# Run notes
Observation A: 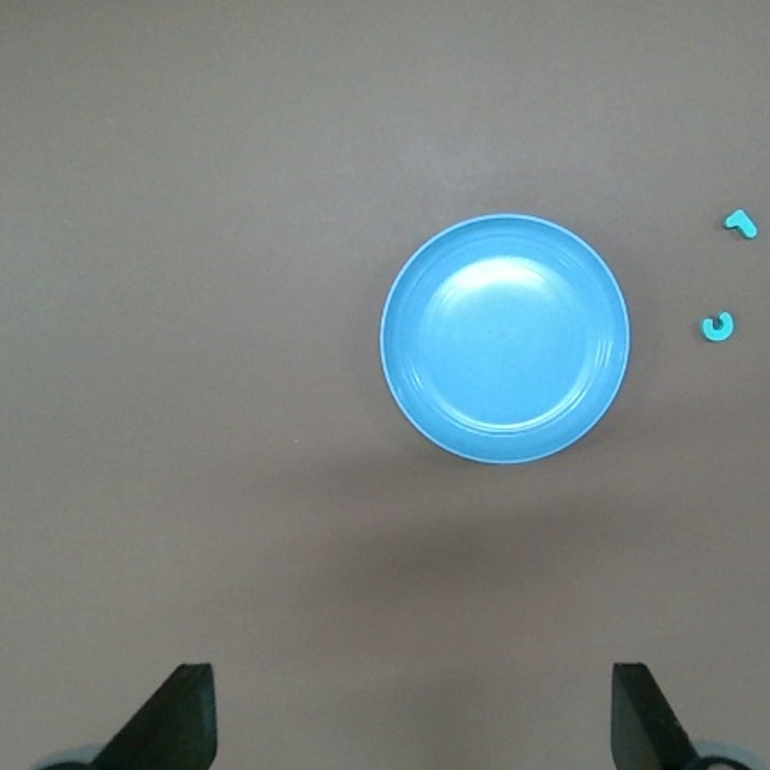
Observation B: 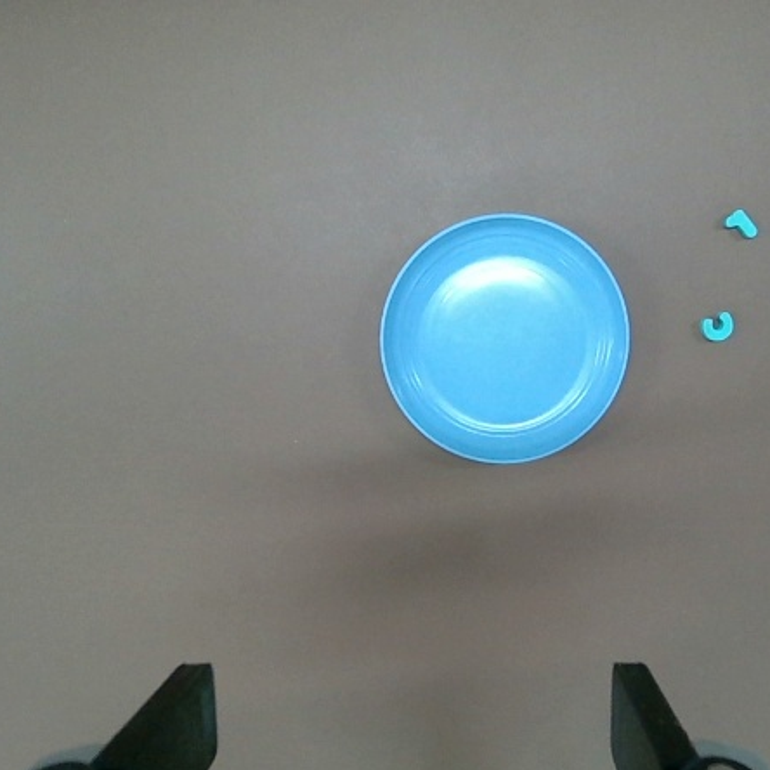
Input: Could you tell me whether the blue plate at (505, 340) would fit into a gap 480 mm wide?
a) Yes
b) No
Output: a
